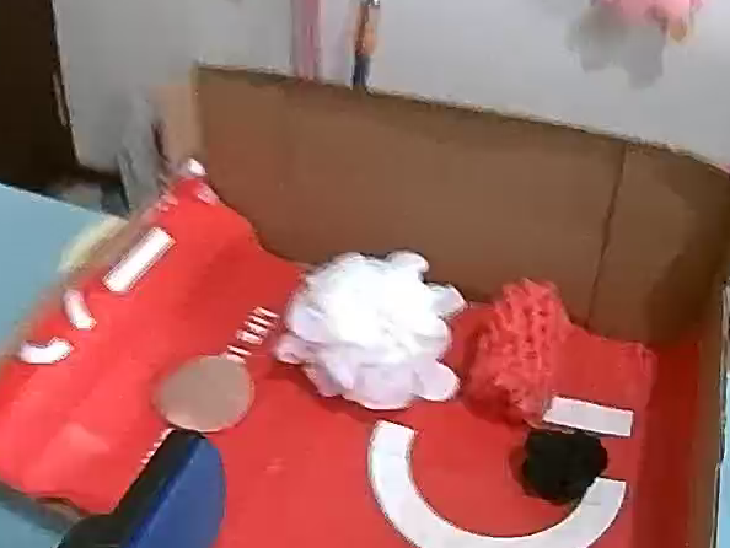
Q1. Where along the depth axis is the black scrunchie at pixel column 563, row 462, counting from the camera? I need it in cm.
A1. 36.7 cm.

Q2. teleop here, will the black scrunchie at pixel column 563, row 462 fit between the pads at 10 cm open? (Y/N)
A2. Y.

